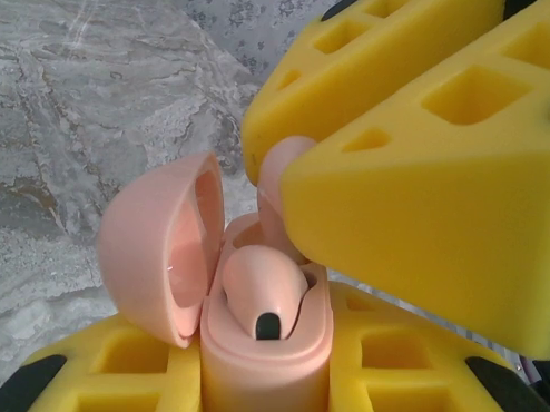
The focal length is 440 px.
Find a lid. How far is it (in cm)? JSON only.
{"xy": [164, 224], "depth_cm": 6.3}
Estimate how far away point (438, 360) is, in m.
0.062
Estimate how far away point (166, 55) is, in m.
0.522
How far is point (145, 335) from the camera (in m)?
0.070
